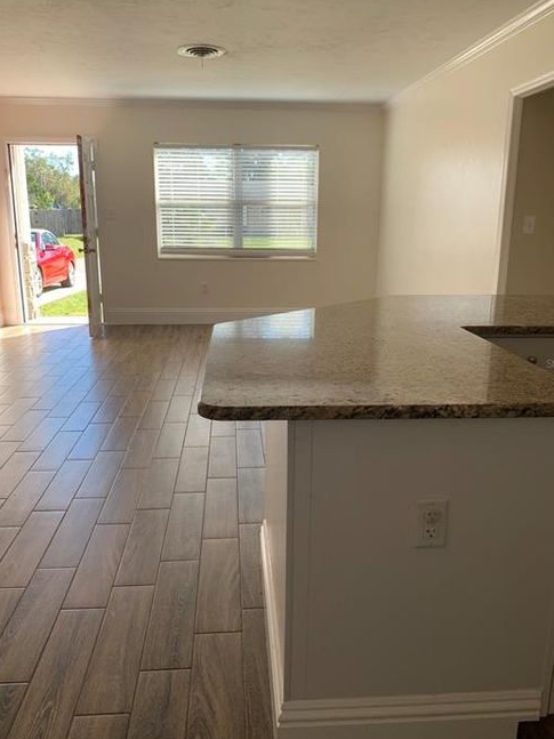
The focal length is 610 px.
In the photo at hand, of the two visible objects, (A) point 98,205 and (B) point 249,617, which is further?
(A) point 98,205

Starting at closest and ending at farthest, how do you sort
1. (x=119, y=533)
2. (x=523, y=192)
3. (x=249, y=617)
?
(x=249, y=617) < (x=119, y=533) < (x=523, y=192)

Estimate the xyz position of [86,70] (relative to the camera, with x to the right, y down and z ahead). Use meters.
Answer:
(-1.59, -2.50, 5.06)

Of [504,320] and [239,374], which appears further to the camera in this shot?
[504,320]

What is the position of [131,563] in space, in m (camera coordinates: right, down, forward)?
(-0.55, 0.74, 2.34)

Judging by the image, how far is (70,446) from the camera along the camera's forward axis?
11.4 feet

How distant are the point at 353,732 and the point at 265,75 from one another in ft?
16.6

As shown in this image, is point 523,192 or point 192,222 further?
point 192,222

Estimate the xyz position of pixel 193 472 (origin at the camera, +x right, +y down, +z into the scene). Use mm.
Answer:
(-431, 532, 3154)

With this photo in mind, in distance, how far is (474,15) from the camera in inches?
135

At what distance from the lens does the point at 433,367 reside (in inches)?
58.9

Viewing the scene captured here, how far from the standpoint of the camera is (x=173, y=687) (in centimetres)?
172

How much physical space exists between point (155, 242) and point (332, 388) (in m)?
5.96

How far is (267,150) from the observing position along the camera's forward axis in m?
6.78

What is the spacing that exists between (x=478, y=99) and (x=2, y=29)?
10.3 feet

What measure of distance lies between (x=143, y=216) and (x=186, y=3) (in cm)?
365

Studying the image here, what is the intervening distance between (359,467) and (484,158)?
3.39m

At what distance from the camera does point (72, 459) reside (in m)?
3.30

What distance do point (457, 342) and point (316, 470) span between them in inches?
29.4

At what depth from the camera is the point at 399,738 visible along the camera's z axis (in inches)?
57.3

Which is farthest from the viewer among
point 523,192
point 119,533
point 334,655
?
point 523,192

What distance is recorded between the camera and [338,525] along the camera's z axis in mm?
1337

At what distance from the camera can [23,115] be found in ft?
21.2
